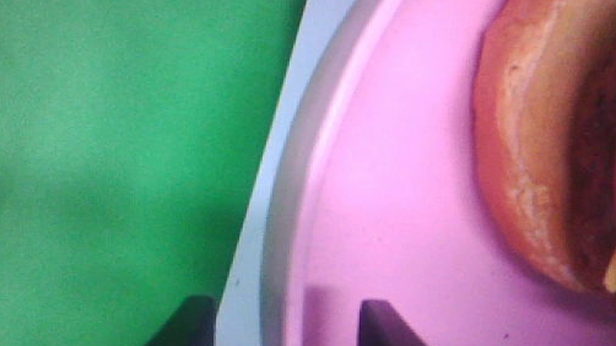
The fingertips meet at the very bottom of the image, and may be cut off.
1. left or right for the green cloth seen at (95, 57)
left
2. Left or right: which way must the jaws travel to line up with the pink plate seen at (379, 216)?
right
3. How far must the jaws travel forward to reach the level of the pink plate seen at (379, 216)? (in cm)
4.3 cm
